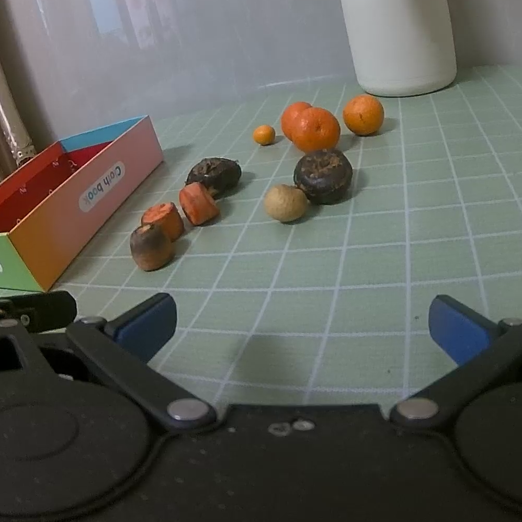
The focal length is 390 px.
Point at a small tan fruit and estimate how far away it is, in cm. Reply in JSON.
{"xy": [285, 202], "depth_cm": 24.7}
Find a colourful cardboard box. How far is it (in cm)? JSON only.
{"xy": [21, 236], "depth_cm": 23.2}
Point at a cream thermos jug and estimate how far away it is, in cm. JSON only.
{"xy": [396, 11], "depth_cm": 37.1}
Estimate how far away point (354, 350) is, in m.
0.158
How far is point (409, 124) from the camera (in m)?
0.355
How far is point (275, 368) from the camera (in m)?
0.157
